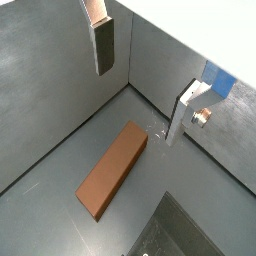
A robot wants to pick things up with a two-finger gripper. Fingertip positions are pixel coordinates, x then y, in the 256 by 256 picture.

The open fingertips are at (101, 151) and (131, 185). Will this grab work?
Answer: Yes

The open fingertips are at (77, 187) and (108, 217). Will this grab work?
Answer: No

